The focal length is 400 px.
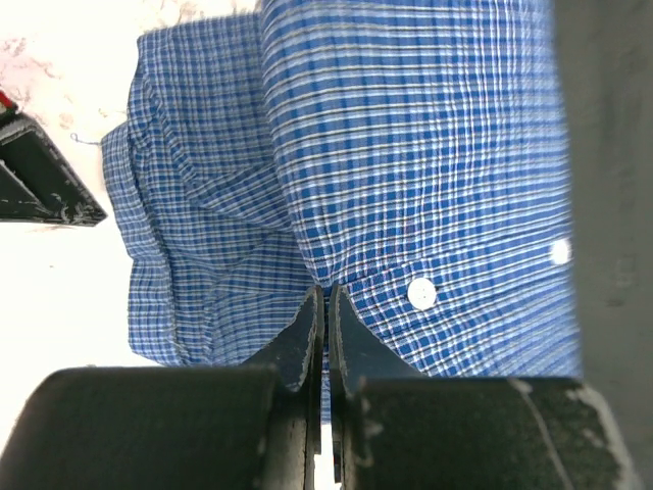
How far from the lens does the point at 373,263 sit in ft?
0.61

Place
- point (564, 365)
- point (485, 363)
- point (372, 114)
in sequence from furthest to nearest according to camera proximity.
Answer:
point (564, 365) > point (485, 363) > point (372, 114)

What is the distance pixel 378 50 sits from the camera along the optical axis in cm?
17.4

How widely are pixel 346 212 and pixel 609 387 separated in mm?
235

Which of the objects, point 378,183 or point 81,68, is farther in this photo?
point 81,68

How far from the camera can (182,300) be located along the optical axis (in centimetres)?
28.7

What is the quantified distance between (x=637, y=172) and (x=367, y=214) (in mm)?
186

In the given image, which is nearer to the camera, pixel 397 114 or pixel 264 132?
pixel 397 114

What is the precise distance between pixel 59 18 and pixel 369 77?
247 millimetres

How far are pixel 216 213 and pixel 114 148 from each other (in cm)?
8.6

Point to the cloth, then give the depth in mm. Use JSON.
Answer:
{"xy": [429, 152], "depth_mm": 190}

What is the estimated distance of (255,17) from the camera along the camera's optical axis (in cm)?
24.3

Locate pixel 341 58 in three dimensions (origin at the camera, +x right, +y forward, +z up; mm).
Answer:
(4, 167, 79)

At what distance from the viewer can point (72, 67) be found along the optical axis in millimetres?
282

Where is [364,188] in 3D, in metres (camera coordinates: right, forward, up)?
(0.014, 0.178, 0.026)

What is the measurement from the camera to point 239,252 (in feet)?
0.91

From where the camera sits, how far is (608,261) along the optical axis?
25.6cm

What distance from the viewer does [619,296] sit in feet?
0.85
